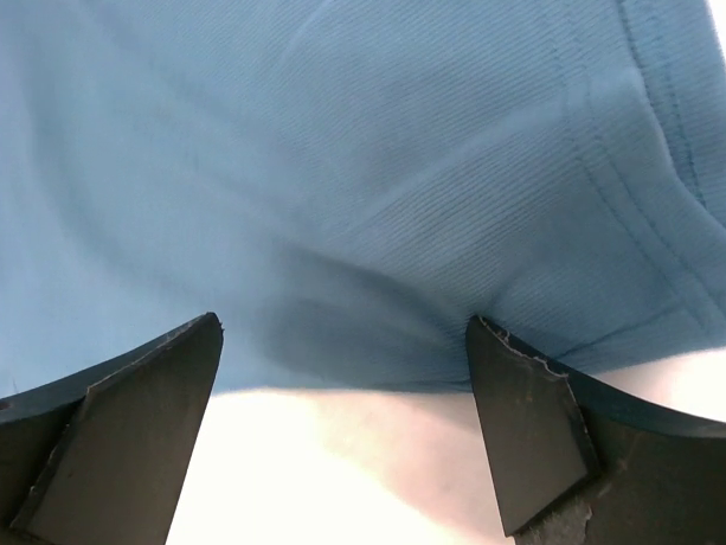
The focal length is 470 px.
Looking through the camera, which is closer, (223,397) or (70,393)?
(70,393)

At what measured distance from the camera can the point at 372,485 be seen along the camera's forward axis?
177mm

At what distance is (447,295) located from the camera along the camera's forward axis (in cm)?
14.5

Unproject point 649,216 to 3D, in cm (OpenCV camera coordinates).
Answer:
(7.3, -1.4, 11.8)

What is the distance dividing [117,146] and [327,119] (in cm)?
12.0

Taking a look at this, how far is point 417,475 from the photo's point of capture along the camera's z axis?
0.545 ft

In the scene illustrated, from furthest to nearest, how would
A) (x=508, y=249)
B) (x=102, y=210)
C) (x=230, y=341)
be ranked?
(x=102, y=210)
(x=230, y=341)
(x=508, y=249)

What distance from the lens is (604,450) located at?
67 millimetres

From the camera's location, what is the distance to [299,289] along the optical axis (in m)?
0.18

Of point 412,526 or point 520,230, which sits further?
point 412,526

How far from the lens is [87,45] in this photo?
0.692 ft

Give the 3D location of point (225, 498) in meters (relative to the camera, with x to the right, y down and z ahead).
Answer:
(-0.066, 0.108, 0.220)

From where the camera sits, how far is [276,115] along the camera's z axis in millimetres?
169

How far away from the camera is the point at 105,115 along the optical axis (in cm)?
21.8

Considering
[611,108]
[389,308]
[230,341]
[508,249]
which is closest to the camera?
[611,108]

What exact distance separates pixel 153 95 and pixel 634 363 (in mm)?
208

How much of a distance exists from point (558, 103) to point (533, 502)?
96mm

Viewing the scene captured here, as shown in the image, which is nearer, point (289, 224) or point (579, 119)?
point (579, 119)

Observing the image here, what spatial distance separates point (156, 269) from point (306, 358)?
0.09m

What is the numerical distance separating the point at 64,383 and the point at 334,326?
0.10 meters

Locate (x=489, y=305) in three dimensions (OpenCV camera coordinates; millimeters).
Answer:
(38, 10, 139)

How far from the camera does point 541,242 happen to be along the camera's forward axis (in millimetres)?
130

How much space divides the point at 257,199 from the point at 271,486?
125 millimetres
